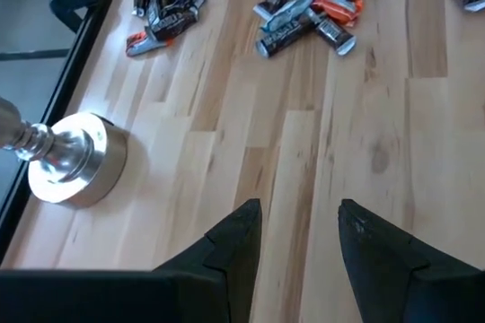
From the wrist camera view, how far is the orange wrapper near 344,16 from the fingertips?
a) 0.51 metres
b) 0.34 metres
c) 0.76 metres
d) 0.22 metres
b) 0.34 metres
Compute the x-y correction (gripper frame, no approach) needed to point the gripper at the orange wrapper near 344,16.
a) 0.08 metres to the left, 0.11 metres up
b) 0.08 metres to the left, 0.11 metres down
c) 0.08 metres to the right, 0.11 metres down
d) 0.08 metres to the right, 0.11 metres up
d) 0.08 metres to the right, 0.11 metres up
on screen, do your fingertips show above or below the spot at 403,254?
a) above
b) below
a) above
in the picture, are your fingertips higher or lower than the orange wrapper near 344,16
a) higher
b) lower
b) lower
